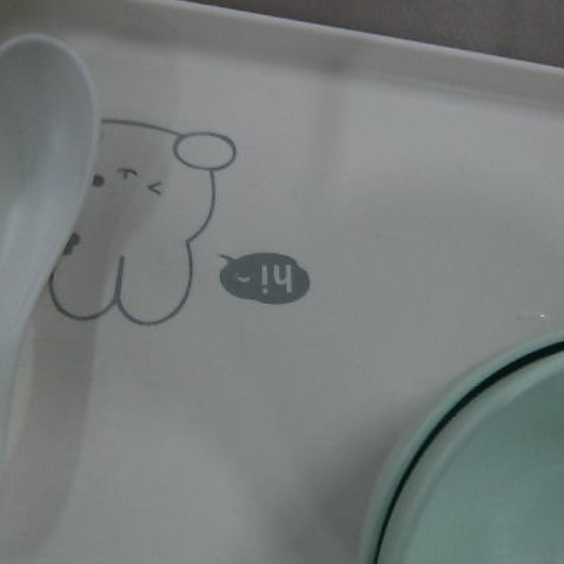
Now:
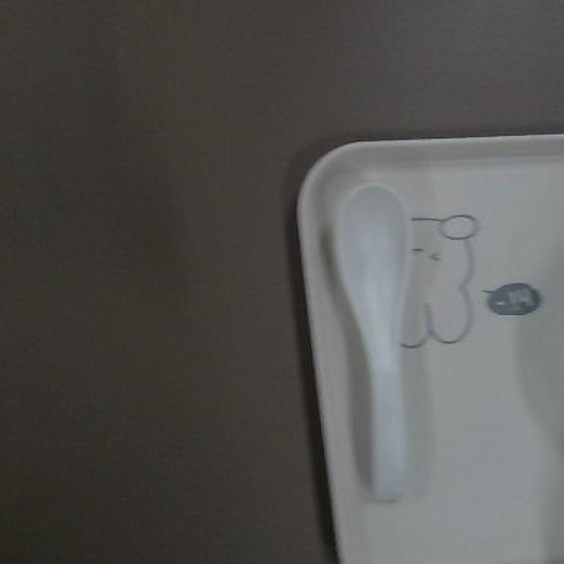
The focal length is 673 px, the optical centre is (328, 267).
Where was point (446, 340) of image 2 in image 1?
[137, 318]
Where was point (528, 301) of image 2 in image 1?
[288, 285]
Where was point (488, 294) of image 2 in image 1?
[226, 261]
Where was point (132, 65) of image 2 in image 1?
out of view
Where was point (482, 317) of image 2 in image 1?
[207, 294]
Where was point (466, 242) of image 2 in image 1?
[211, 176]
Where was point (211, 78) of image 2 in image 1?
out of view
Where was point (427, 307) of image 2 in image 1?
[121, 261]
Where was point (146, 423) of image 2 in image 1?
out of view
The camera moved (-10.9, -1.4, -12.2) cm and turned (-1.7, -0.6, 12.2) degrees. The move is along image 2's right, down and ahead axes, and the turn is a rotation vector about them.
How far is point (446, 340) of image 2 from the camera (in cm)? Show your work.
In image 1: (137, 318)
Lens distortion: small
Corrected for the turn = (137, 318) rotated by (1.7, 0.6, -12.2) degrees = (158, 336)
Parallax in x = 158 - 446 = -288 px
Pixels from centre = 158 - 328 = -170 px
Depth = (focal length · move right - pixels from centre · move ahead) / parallax = (673 · (-10.9) - (-170) · (-12.2)) / (-288) = (-7335.7 - 2074) / (-288) = -9409.7 / (-288) = 32.7 cm
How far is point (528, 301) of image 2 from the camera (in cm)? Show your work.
In image 1: (288, 285)
Lens distortion: small
Corrected for the turn = (288, 285) rotated by (1.7, 0.6, -12.2) degrees = (298, 272)
Parallax in x = 298 - 528 = -230 px
Pixels from centre = 298 - 328 = -30 px
Depth = (focal length · move right - pixels from centre · move ahead) / parallax = (673 · (-10.9) - (-30) · (-12.2)) / (-230) = (-7335.7 - 366) / (-230) = -7701.7 / (-230) = 33.5 cm
